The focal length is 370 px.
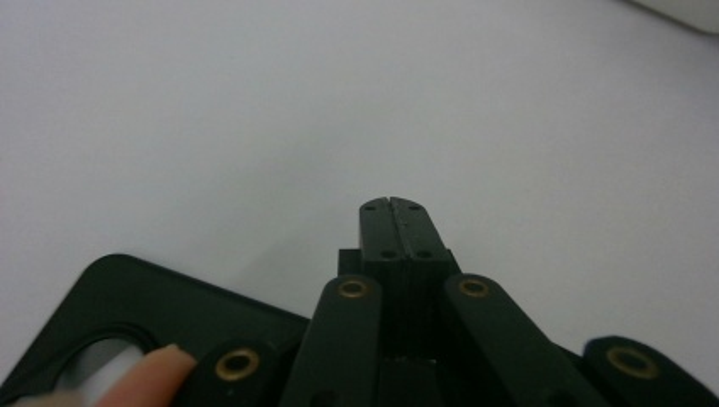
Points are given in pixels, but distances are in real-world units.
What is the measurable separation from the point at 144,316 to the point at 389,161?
0.392ft

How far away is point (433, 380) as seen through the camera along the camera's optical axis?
0.078m

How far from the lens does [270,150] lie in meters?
0.179

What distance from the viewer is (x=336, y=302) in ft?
0.216

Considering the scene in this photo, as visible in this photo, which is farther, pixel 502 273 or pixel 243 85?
pixel 243 85

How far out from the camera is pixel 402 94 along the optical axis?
0.200 m

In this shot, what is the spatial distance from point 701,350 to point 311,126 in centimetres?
18.6

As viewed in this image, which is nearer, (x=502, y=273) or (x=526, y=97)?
(x=502, y=273)

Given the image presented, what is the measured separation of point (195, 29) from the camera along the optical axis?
223 millimetres

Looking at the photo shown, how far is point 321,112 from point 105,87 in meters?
0.119

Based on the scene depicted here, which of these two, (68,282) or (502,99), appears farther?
(502,99)

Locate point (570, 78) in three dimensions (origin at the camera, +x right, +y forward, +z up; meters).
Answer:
(0.121, 0.209, 0.071)

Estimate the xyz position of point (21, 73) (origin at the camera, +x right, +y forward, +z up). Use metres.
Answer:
(-0.186, 0.201, 0.071)

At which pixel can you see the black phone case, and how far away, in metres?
(128, 297), 0.136 metres

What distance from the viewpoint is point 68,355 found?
127mm

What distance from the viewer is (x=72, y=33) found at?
0.718 feet

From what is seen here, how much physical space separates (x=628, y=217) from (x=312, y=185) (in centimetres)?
14.4

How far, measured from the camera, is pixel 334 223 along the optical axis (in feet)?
0.529
